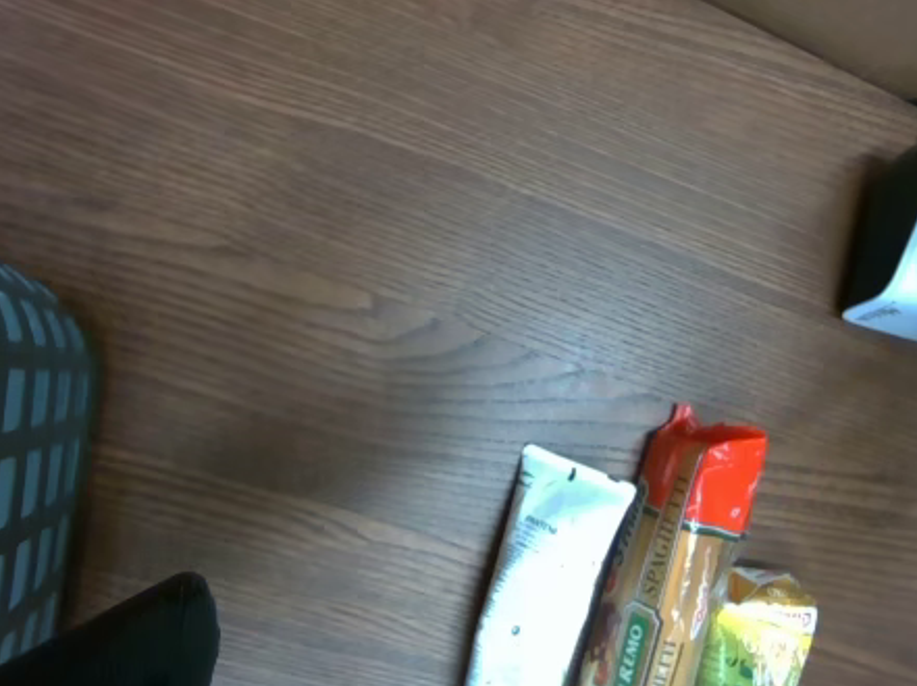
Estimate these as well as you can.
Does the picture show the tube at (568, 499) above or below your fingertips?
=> above
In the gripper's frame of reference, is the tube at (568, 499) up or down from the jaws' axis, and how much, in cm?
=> down: 16 cm
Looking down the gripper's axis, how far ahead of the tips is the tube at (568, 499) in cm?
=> 24 cm
